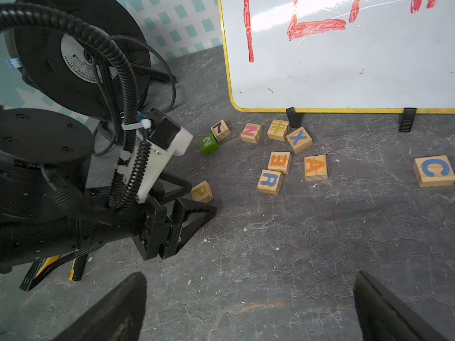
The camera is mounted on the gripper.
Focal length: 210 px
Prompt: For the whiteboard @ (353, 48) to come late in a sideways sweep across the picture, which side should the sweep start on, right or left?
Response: left

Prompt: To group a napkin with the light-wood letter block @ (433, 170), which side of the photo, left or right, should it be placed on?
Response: right

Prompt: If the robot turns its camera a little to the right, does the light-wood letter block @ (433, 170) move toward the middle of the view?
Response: yes

